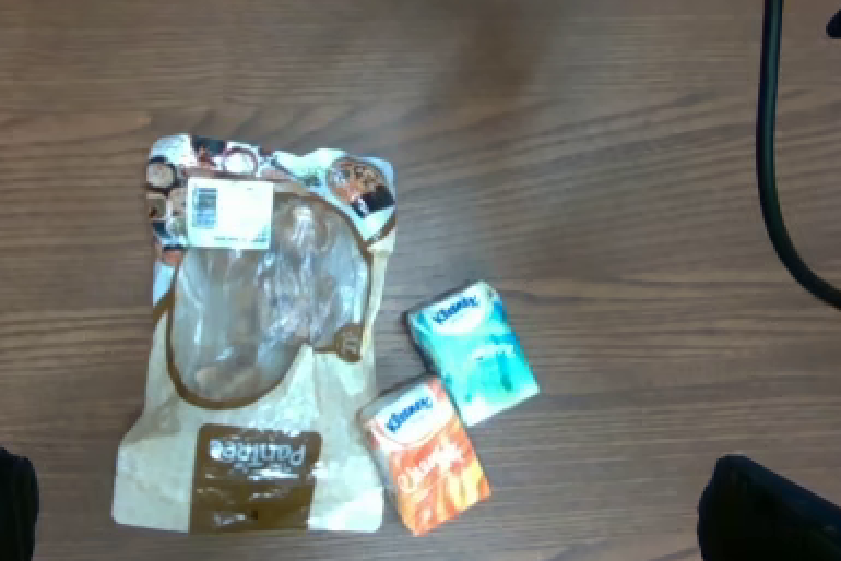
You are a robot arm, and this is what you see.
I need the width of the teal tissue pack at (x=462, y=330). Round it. I'd put it at 5 centimetres.
